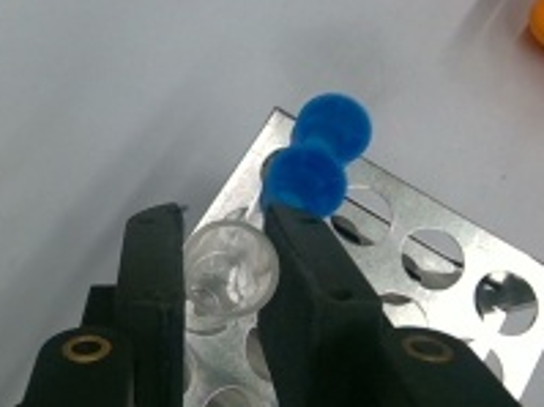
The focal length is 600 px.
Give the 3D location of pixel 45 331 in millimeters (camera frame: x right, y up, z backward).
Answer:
(-90, -51, -225)

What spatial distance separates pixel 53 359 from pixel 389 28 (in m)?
0.261

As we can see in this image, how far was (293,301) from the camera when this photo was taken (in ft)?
0.291

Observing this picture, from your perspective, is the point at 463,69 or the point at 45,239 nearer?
the point at 45,239

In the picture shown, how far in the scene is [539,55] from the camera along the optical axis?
30.4 cm

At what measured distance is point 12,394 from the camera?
215 millimetres

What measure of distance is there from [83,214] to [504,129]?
19.1 cm

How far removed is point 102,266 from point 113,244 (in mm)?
10

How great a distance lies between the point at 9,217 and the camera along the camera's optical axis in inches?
9.26

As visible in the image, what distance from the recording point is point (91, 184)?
0.246 meters

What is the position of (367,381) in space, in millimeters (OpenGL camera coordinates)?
(12, -23, -80)

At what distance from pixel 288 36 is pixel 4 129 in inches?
5.40

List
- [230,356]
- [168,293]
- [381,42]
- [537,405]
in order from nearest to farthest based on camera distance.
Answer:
[168,293], [230,356], [537,405], [381,42]

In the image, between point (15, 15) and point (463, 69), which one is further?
point (463, 69)

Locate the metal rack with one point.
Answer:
(395,299)

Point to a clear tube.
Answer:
(225, 266)

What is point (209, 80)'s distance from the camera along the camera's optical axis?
27.0 centimetres

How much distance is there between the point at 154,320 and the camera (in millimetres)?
77

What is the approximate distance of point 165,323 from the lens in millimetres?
78
